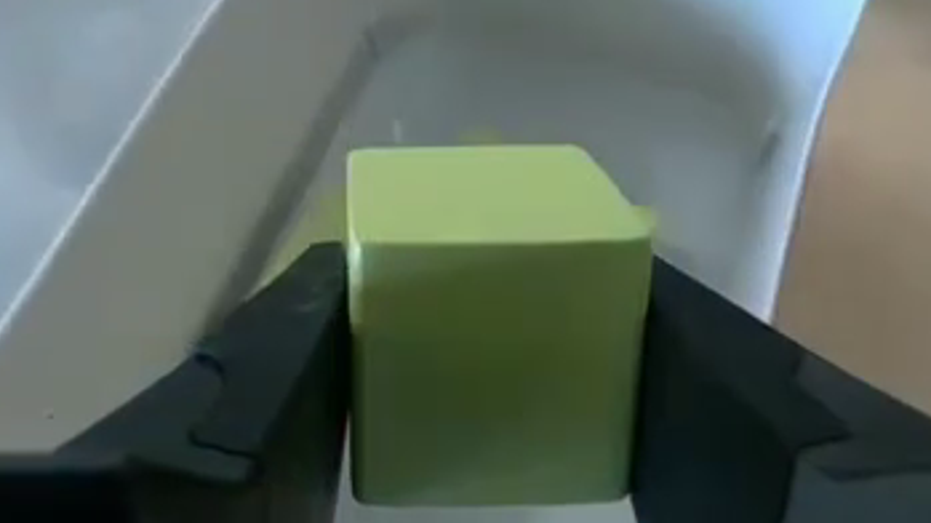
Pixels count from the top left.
Q1. With the gripper opened to 0.05 metres, will the yellow-green cube fit between the fingers?
A1. yes

Q2. How long is the yellow-green cube at its longest point?
A2. 0.044 metres

